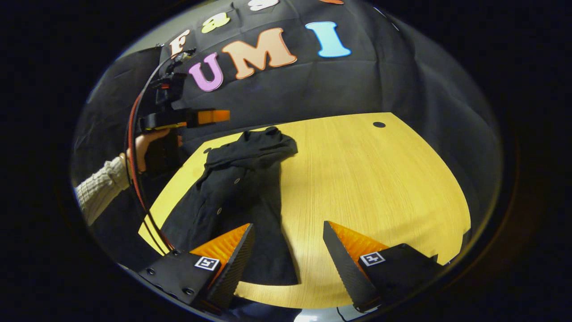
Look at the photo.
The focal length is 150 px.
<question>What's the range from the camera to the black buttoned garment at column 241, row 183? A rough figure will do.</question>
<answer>390 millimetres</answer>
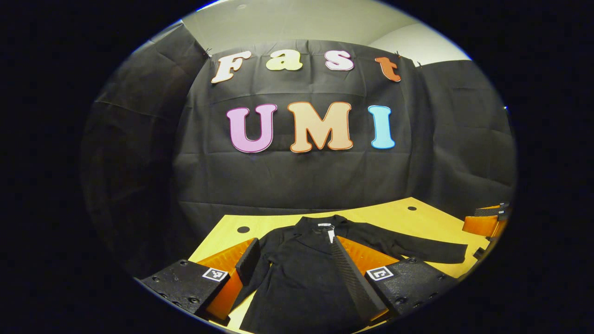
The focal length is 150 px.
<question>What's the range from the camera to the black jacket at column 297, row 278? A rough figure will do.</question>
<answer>263 millimetres</answer>
